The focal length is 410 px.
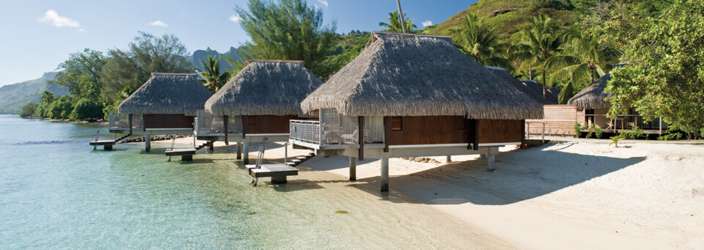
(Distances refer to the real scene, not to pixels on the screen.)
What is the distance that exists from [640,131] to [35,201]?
22.5m

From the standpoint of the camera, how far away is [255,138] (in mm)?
19766

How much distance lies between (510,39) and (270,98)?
57.5 m

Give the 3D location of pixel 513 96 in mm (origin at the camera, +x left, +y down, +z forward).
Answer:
(-5298, -937, 13477)

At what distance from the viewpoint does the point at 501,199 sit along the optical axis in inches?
431

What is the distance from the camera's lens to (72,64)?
77812 millimetres

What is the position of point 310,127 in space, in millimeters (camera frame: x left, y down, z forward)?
(1285, 91, 12758)

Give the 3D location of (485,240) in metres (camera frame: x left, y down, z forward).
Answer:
(-2.59, 2.26, 8.01)

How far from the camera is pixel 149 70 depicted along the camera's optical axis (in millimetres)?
53062

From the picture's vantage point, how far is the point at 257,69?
20.9 m

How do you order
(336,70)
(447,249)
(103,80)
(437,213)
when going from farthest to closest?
1. (103,80)
2. (336,70)
3. (437,213)
4. (447,249)

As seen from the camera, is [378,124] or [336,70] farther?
[336,70]

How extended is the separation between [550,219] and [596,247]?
164 cm

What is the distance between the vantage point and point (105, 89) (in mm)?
55500

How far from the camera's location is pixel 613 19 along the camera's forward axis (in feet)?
40.1

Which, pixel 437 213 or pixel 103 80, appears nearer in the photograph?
pixel 437 213

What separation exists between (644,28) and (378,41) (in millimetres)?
7826

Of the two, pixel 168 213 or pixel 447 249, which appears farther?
pixel 168 213

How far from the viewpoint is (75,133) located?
151 ft

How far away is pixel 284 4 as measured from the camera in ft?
110

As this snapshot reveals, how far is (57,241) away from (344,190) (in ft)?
24.5

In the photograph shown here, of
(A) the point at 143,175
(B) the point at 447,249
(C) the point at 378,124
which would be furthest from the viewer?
(A) the point at 143,175

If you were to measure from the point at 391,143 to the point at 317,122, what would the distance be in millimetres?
2365
